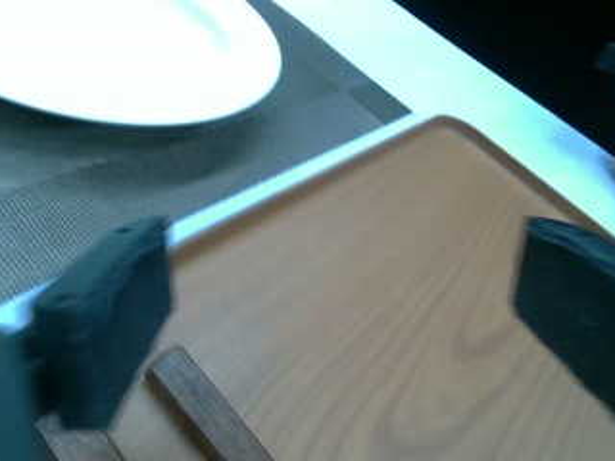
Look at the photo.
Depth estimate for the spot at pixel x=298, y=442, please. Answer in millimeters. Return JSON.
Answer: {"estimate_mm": 157}
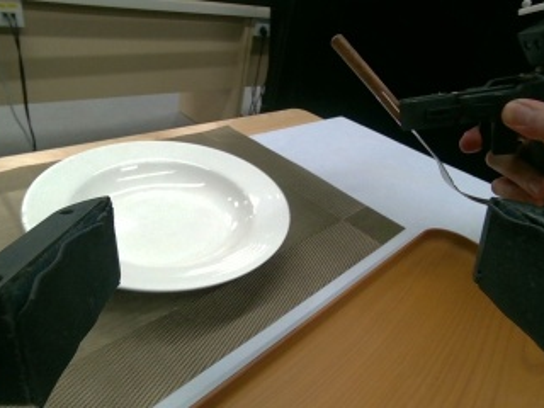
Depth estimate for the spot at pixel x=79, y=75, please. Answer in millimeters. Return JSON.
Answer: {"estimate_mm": 1368}
